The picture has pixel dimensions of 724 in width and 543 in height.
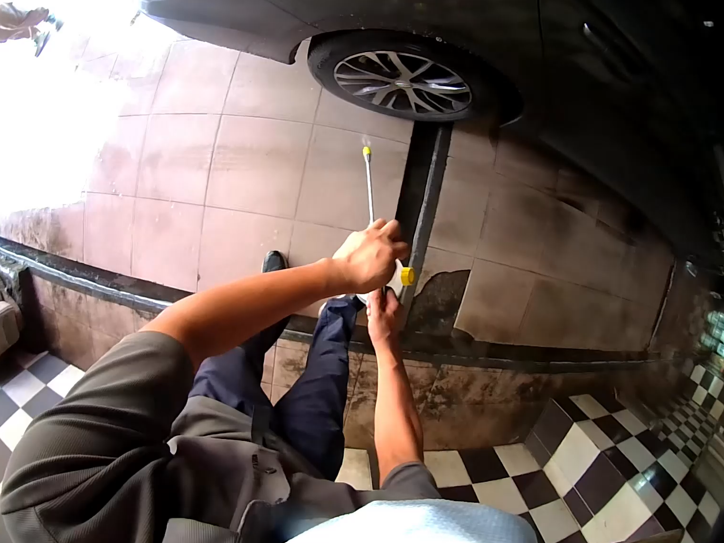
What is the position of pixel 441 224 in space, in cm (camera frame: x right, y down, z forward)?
(32.4, -18.9, 114.8)

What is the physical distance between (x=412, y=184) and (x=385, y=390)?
0.868 meters

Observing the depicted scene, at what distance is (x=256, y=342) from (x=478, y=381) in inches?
47.01

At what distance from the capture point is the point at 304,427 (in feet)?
1.795

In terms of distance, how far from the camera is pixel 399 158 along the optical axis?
1.076 metres

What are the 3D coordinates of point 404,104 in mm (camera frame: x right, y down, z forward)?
(177, -657, 1016)

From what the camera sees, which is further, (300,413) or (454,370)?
(454,370)

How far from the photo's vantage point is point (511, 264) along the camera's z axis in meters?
1.215

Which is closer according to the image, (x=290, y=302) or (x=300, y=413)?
(x=290, y=302)

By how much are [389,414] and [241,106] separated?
1.154m

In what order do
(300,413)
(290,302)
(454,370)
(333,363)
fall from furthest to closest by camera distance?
1. (454,370)
2. (333,363)
3. (300,413)
4. (290,302)

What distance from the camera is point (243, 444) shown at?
0.310m

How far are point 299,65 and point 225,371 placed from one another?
112.9cm

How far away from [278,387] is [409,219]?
0.965 m

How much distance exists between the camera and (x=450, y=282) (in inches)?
48.28

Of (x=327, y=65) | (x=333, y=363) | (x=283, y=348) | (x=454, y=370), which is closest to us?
(x=333, y=363)

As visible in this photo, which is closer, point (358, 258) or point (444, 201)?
point (358, 258)

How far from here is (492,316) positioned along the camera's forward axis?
4.187 feet

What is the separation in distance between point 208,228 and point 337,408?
0.859m

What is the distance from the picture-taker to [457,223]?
1.152m

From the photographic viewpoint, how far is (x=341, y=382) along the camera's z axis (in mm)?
726

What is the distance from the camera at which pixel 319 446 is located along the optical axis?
0.527m

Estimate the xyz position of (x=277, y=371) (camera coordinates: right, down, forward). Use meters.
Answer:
(-0.381, 0.457, 1.243)
